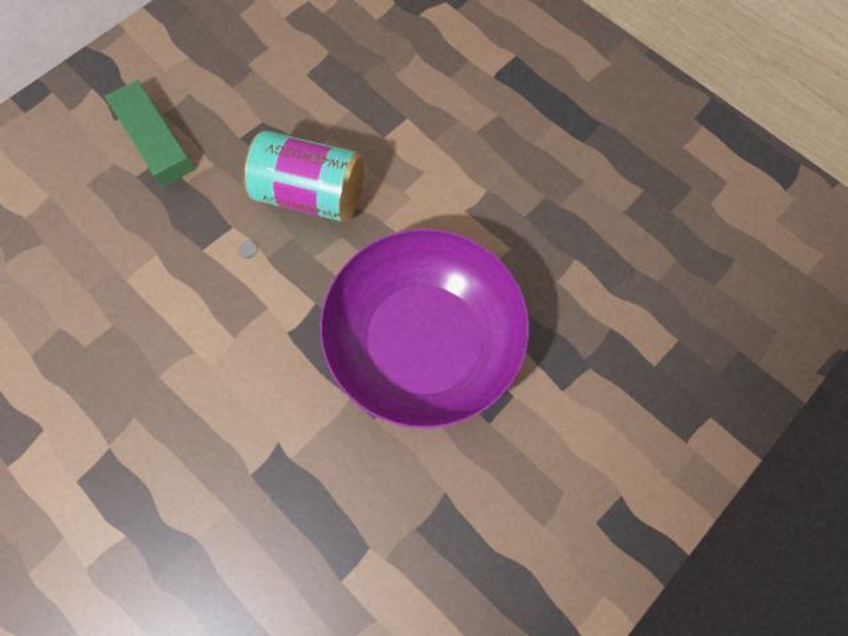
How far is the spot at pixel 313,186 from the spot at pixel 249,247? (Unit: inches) 4.2
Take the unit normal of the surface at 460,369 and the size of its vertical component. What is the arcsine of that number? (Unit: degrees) 90
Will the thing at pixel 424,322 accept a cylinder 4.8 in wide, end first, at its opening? Yes
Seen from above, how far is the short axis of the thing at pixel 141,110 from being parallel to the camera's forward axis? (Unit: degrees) 56
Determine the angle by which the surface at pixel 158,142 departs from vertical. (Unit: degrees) 90
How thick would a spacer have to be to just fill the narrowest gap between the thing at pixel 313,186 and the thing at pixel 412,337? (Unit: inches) 2.1
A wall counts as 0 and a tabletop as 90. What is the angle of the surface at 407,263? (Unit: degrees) 49
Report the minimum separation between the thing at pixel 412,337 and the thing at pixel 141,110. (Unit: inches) 9.2
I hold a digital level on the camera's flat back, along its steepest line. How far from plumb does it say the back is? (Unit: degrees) 71
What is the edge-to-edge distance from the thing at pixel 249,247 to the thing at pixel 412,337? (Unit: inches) 4.7
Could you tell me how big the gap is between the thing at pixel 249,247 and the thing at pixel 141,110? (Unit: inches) 4.4
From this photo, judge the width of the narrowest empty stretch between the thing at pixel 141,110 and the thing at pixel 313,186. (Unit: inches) 3.3
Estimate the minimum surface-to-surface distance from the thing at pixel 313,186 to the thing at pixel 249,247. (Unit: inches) 1.8
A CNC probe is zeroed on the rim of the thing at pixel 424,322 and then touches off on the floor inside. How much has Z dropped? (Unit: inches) 2.0
